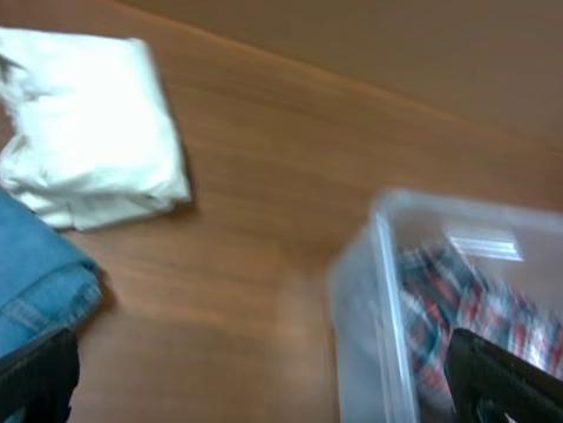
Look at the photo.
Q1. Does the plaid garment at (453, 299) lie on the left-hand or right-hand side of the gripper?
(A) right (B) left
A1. (A) right

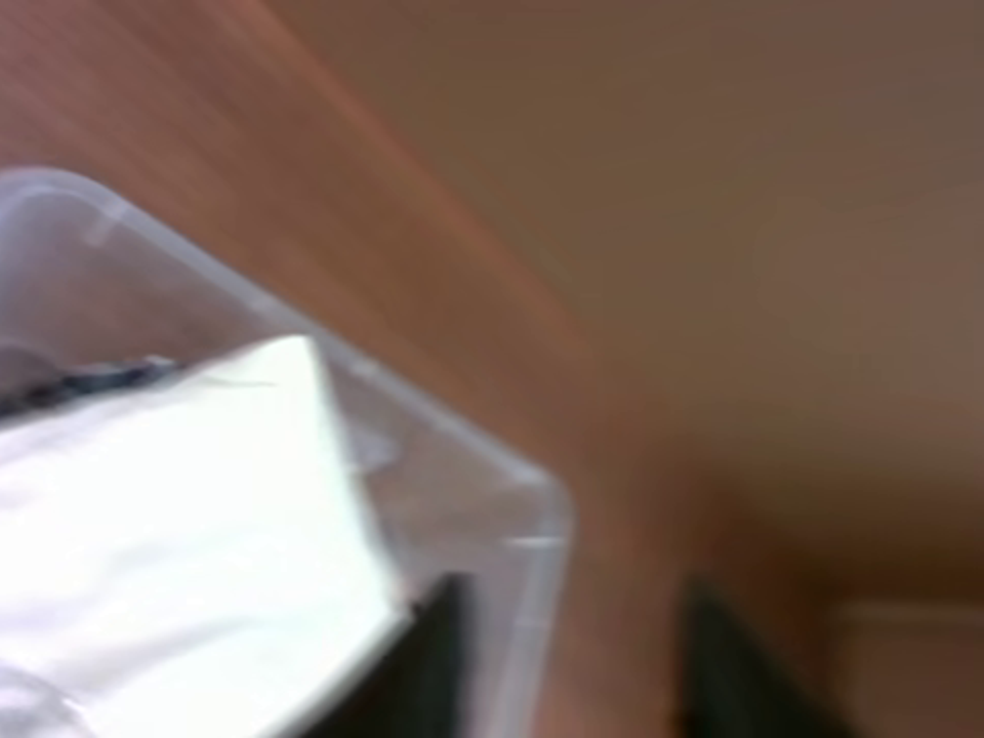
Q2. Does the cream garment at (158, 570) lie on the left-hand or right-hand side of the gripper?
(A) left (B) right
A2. (A) left

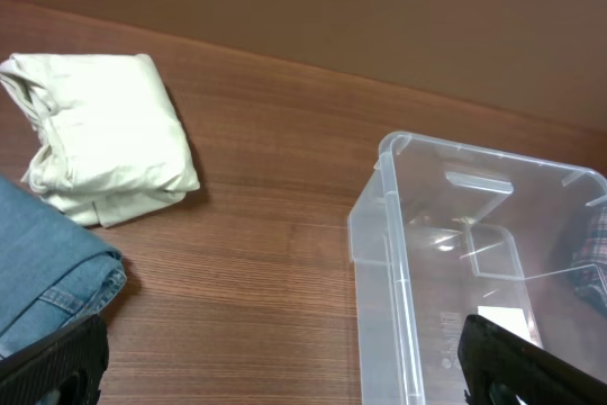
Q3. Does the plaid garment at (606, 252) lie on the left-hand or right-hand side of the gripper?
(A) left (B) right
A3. (B) right

